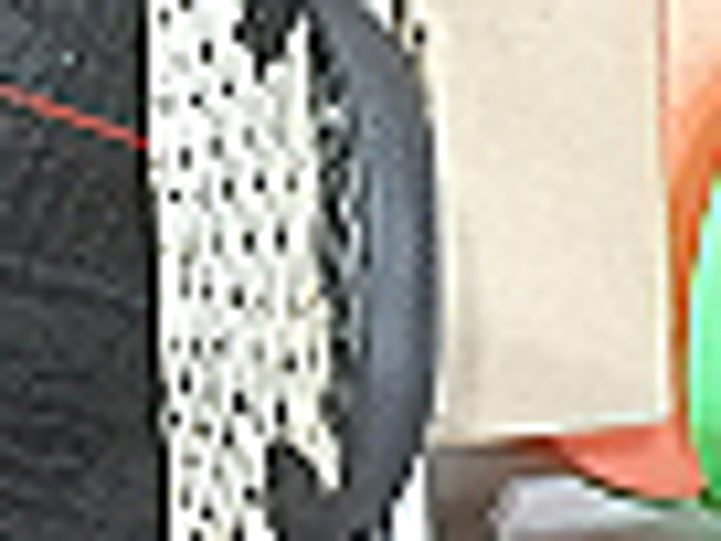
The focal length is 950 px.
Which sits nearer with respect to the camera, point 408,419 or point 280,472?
point 408,419

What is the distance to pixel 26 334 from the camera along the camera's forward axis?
1.143 feet

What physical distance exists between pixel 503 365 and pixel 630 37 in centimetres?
10.2

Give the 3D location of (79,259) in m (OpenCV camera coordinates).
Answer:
(-0.106, -0.004, 0.356)

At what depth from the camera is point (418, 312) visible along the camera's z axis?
178mm

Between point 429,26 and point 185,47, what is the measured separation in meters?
0.106

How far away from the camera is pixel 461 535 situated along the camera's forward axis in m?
0.400

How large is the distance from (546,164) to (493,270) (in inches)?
1.32

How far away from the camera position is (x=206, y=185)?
1.006 feet

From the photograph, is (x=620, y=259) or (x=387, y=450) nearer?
(x=387, y=450)

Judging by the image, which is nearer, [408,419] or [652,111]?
[408,419]

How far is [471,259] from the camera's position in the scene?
249 mm

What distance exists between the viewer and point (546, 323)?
25.8 cm

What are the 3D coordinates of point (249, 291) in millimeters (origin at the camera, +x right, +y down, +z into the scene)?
(-33, 6, 276)

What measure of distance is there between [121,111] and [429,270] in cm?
22.2

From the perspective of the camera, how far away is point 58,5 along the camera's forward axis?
353 millimetres

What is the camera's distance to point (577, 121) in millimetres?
264
